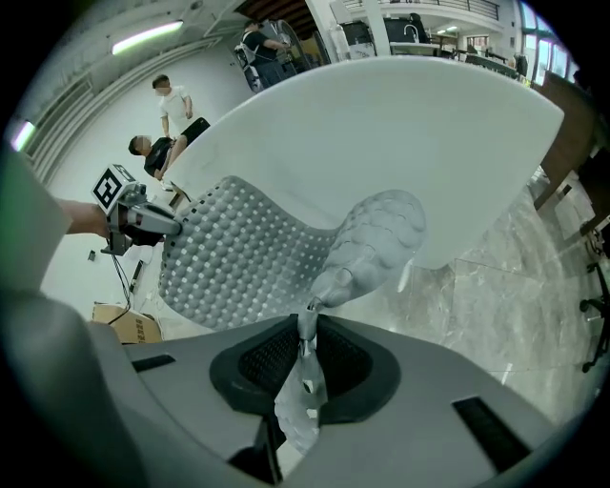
Please compare point (348,315) and point (179,194) and say which is nearer to the camera. Answer in JSON. Answer: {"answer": "point (348,315)"}
Please report the distance between the lens and point (393,301). [cm] Answer in JSON. Answer: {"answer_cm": 46.7}
Estimate, in the real 3D scene, the distance from point (406,312) to point (348,315). [cm] Answer in JSON. Answer: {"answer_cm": 21.6}
